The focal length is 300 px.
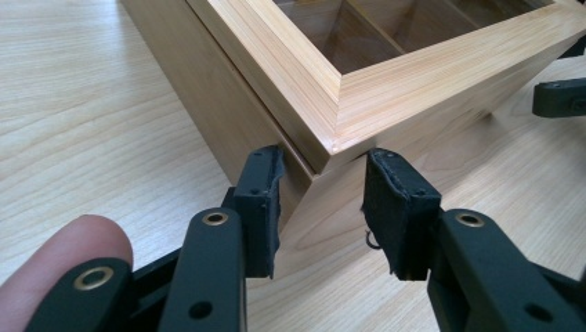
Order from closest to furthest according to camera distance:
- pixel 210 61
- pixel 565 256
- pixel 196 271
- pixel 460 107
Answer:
pixel 196 271
pixel 210 61
pixel 460 107
pixel 565 256

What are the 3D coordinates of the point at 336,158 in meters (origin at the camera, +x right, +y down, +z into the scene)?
(0.012, -0.002, 0.082)

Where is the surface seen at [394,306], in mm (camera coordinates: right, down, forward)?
(52, 72, 153)

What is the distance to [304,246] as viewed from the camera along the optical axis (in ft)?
0.518

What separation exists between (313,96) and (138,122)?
129 millimetres

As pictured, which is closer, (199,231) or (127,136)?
(199,231)

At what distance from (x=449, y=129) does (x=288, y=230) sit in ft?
0.402

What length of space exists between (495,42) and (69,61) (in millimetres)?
236

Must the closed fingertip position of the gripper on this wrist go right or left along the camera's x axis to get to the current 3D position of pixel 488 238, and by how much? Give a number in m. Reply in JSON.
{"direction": "right", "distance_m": 0.031}

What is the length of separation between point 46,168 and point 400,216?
0.166 meters

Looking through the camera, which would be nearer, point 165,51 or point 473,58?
point 473,58

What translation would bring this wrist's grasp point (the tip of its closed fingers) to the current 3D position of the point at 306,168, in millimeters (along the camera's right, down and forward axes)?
(-6, -7, -26)

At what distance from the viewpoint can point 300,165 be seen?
8.8 cm

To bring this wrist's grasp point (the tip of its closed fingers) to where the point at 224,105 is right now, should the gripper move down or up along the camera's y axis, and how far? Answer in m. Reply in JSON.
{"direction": "up", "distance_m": 0.033}

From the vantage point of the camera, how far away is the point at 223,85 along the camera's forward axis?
11.6 centimetres

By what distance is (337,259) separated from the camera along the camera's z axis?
6.26 inches

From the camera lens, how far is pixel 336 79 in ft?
0.299

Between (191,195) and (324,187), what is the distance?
3.43 inches

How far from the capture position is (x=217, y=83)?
121mm

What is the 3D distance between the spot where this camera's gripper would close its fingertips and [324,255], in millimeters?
60

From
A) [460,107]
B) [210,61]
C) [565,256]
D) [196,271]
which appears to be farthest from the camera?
[565,256]

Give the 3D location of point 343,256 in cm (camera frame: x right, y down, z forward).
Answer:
(2.7, 4.8, 16.1)

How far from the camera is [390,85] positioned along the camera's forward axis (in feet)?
0.314

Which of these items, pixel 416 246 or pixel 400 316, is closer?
pixel 416 246

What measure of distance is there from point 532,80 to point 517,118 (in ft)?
0.238

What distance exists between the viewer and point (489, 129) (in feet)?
0.815

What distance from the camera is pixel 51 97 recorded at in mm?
167
